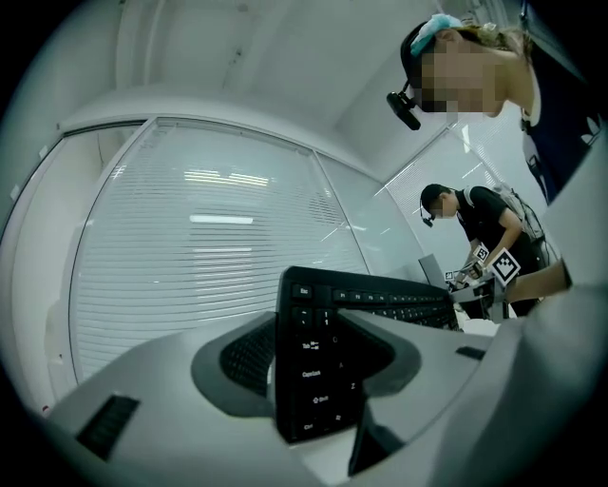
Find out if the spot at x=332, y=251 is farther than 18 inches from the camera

yes

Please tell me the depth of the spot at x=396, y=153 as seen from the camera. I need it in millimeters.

1552 millimeters

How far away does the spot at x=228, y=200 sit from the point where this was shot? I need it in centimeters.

54.1 centimeters

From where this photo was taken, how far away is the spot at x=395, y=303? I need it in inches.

4.5 inches

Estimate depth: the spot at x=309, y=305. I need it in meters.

0.105 meters

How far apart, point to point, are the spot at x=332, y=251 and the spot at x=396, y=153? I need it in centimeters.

188.6 centimeters

